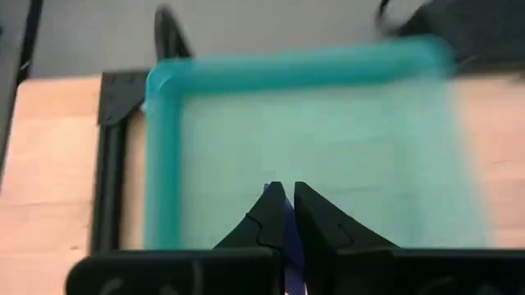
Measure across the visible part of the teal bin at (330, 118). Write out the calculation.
Real span: about 30.7 cm
Edges: (146, 145), (459, 142)
Apparent span = sqrt((459 - 146)^2 + (145 - 142)^2) = 313 px
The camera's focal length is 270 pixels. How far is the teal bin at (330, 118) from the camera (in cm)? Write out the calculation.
Distance from the camera = focal length * real span / apparent span = 270 * 30.7 / 313 = 26.5 cm
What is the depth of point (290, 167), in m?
0.272
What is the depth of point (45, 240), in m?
0.262
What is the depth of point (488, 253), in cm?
3.5
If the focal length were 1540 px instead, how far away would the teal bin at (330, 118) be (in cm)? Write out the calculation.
Distance from the camera = focal length * real span / apparent span = 1540 * 30.7 / 313 = 151.0 cm
